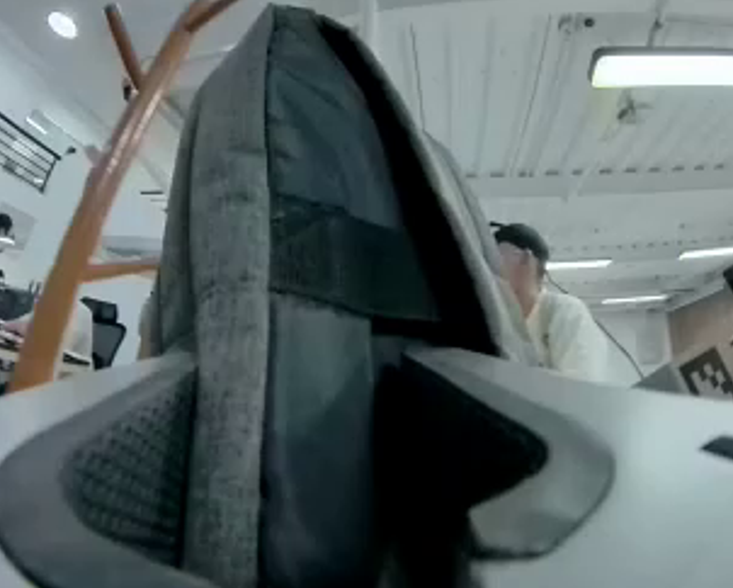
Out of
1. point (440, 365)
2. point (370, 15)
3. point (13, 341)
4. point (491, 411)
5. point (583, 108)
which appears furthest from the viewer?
point (583, 108)

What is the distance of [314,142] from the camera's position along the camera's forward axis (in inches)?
4.07

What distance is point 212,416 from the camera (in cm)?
9.2

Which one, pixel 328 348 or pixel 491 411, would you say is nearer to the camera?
pixel 491 411

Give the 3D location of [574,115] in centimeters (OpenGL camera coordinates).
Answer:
(142.9, 109.0, -212.7)

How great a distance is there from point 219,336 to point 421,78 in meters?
2.186

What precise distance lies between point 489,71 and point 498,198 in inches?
52.07

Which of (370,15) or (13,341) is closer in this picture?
(370,15)

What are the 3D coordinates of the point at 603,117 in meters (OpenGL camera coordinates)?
(1.652, 1.073, -2.123)

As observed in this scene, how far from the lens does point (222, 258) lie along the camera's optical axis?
95mm

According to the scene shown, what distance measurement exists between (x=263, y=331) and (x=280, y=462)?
3.5cm

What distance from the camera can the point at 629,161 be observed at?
2.590 metres

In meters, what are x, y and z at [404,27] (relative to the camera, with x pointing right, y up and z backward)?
(0.229, 1.271, -1.484)

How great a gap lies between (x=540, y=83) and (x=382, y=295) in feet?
7.774

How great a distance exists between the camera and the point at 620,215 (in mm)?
3366

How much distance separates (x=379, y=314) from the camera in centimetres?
11.2

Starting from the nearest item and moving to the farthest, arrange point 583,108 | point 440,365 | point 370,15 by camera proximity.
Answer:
1. point 440,365
2. point 370,15
3. point 583,108

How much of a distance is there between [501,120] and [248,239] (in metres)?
2.584

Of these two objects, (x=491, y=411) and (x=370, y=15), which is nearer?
(x=491, y=411)

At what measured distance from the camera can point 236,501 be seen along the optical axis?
89mm

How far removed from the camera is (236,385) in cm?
9.3

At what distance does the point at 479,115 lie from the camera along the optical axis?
218.4 cm
